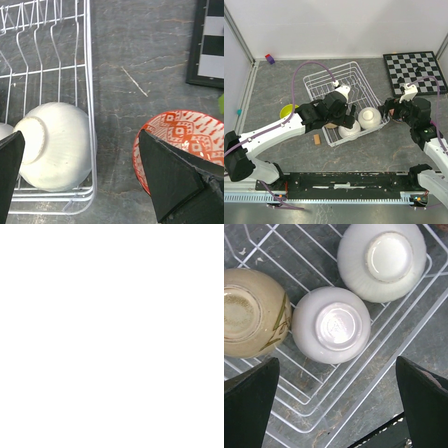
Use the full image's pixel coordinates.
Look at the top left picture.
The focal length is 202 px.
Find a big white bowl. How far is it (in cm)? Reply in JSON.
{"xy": [59, 145], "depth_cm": 22.1}
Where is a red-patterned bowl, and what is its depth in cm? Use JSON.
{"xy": [194, 140], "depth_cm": 25.5}
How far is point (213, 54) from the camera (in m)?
0.296
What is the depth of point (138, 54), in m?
0.346
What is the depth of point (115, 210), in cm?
27.6
